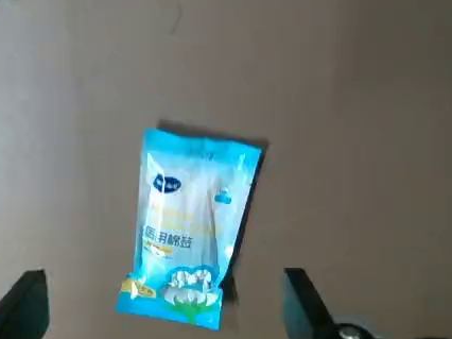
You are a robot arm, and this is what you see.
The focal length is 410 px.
**I'm curious how wide the packet at pixel (x=195, y=180) is. Give it in cm. Digits only.**
9

